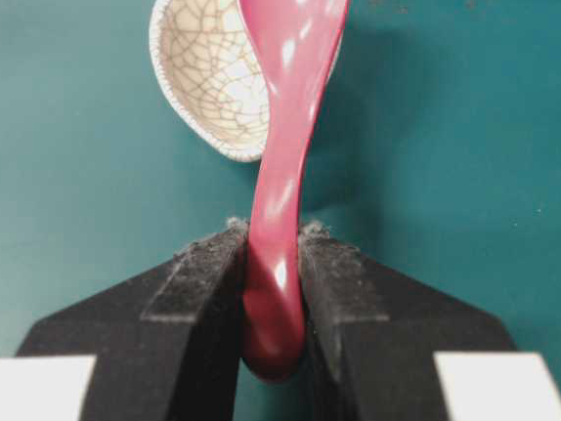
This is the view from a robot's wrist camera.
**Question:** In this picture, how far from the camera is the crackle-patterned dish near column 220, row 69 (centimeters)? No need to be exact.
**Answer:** 22 centimeters.

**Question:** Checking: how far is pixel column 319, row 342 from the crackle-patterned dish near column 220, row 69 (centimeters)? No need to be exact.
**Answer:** 13 centimeters.

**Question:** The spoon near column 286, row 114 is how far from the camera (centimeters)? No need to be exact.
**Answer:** 16 centimeters.

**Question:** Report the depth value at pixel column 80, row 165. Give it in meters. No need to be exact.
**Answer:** 0.22 meters.

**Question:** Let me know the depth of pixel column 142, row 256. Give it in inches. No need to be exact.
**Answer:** 8 inches.

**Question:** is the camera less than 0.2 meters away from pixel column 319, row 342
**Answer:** Yes.

